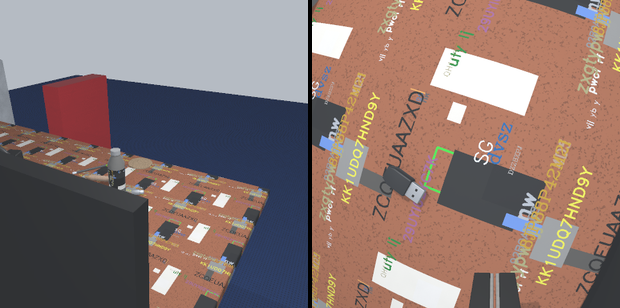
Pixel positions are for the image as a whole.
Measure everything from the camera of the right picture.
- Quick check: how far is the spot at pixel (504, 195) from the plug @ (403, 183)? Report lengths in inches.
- roughly 3.0 in
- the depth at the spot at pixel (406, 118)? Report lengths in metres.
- About 0.201 m from the camera.
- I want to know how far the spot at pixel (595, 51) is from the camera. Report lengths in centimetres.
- Roughly 17.3 cm.
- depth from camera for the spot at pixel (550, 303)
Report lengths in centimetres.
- The spot at pixel (550, 303) sits about 17.8 cm away.
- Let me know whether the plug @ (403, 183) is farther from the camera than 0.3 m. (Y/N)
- N
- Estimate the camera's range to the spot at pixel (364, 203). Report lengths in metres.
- Depth: 0.208 m.
